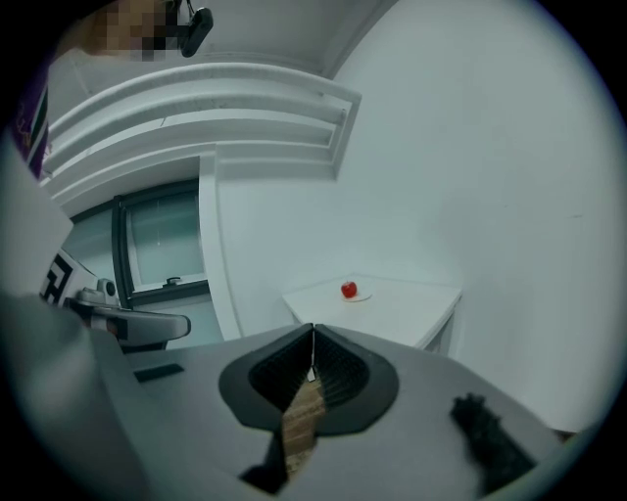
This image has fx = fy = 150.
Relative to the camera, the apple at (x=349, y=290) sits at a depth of 695 mm.
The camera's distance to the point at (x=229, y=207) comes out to 850 mm.
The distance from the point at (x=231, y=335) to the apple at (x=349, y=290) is 765 mm.
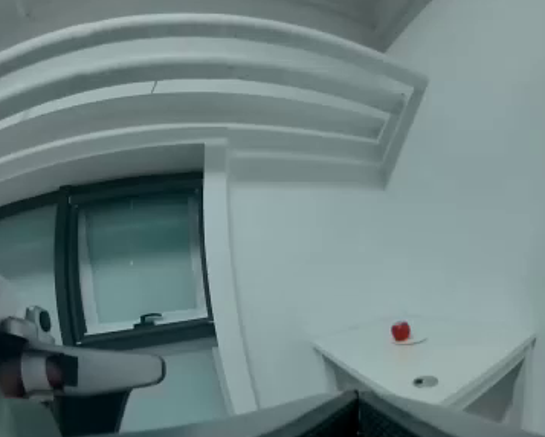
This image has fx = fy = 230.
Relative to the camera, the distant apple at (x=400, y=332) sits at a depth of 706 mm.
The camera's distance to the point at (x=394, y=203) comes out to 1265 mm.
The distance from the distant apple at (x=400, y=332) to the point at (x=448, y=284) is 382 mm.
